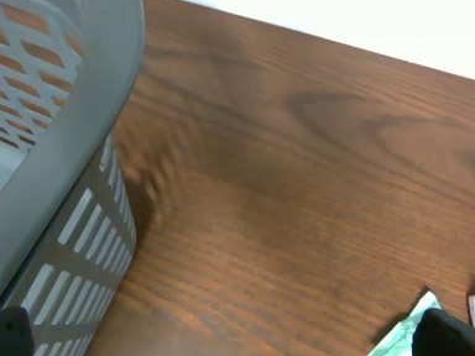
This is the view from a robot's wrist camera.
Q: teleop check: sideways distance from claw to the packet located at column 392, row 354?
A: 147 mm to the right
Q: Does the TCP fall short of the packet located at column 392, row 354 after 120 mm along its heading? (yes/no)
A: yes
